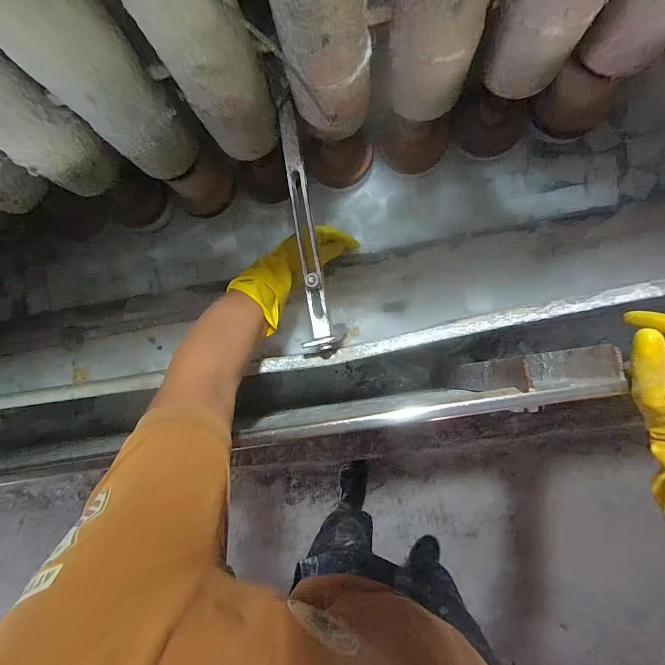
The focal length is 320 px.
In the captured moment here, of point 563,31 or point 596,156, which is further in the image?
point 596,156

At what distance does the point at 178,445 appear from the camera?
0.900ft

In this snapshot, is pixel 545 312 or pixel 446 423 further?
pixel 446 423

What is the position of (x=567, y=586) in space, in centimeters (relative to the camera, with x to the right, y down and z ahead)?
(80.0, 86.4, 109.1)

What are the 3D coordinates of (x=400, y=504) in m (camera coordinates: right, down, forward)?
(0.255, 0.640, 1.197)

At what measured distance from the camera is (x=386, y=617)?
0.342 m

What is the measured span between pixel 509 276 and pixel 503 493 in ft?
3.130

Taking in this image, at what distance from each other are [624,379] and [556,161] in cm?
42.4

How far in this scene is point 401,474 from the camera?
119.0cm

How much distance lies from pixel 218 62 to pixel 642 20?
486 millimetres

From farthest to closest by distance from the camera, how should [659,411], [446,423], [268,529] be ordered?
[268,529] → [446,423] → [659,411]

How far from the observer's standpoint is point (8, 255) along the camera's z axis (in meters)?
0.635

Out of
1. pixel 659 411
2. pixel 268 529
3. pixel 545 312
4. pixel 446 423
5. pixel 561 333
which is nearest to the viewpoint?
pixel 659 411

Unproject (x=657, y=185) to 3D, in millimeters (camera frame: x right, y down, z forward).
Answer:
(553, -251, 547)

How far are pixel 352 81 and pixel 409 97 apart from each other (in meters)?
0.089

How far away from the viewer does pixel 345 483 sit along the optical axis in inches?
46.45

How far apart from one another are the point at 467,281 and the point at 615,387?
0.307 meters

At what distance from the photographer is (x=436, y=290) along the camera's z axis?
596mm

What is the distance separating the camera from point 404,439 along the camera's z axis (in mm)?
1162

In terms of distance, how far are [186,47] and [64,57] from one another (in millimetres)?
115

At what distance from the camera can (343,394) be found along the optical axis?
89.1 centimetres

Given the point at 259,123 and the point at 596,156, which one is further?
the point at 596,156

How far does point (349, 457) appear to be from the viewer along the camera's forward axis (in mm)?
1165
